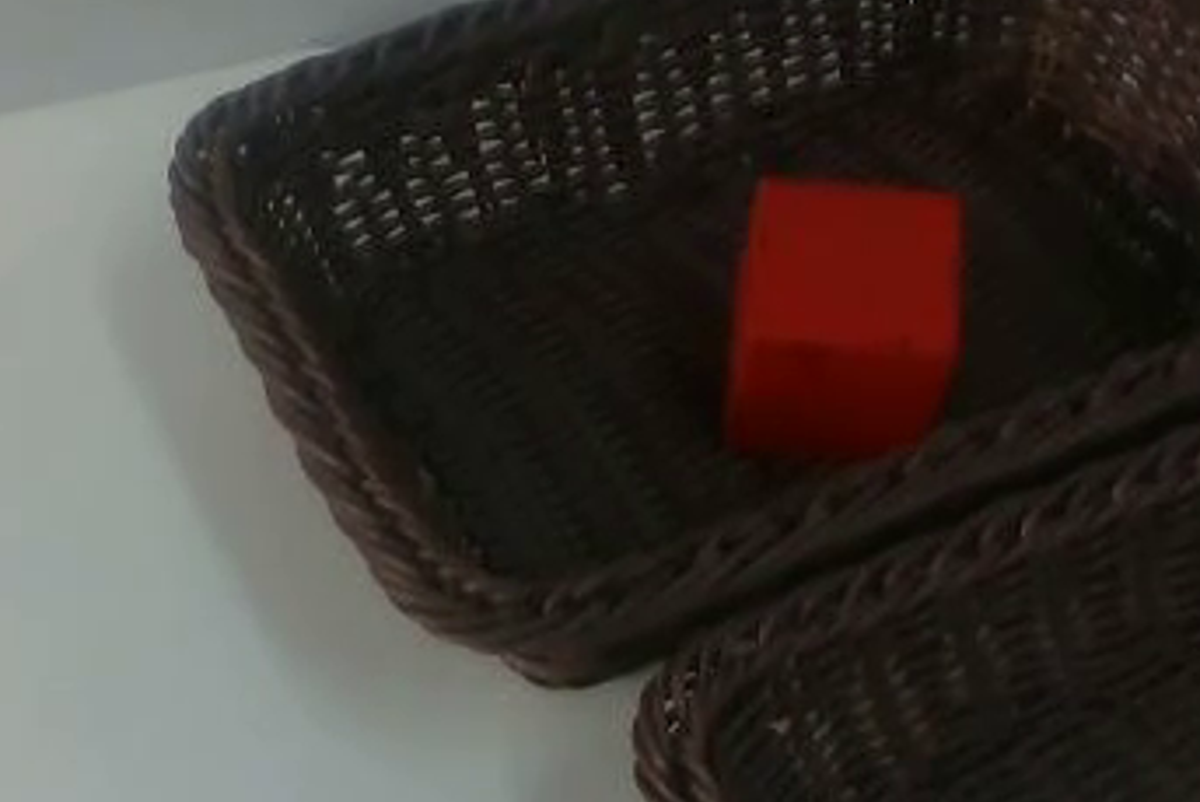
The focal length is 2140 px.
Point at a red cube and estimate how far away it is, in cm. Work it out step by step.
Pixel: (844, 306)
Edges: (734, 312), (957, 334)
Size in the image = √((957 − 734)² + (334 − 312)²) = 224 px
Real size ≈ 5.2 cm
Depth = focal length × real size / size in the image = 2140 × 5.2 / 224 = 49.7 cm
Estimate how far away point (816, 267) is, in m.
0.516
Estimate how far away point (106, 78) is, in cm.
65.3
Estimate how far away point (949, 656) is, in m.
0.488
